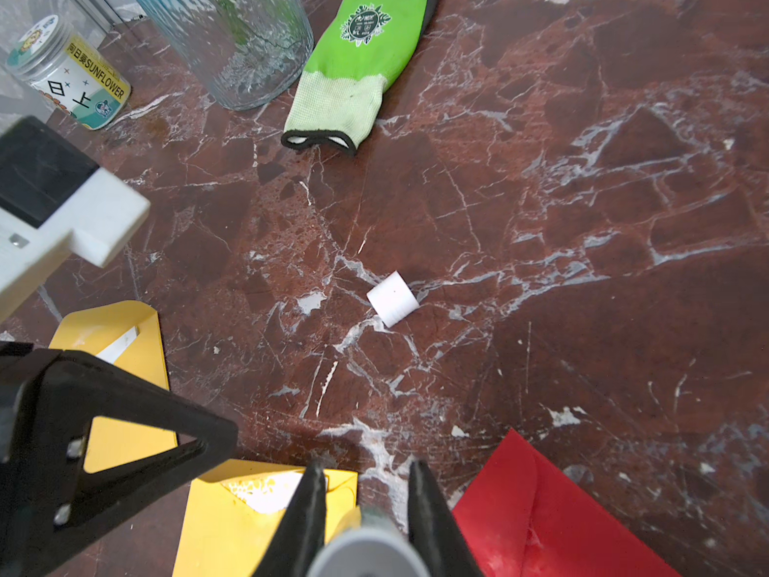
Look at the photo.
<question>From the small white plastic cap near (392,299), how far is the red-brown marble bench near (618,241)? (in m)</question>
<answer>0.127m</answer>
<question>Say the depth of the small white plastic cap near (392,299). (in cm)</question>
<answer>18.6cm</answer>
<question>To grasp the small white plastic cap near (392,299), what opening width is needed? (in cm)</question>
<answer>2.2cm</answer>
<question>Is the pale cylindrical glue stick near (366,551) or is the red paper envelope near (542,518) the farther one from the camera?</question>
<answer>the red paper envelope</answer>
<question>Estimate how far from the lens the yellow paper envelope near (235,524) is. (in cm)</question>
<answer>18.9cm</answer>
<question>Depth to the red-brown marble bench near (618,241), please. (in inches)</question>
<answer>7.1in</answer>
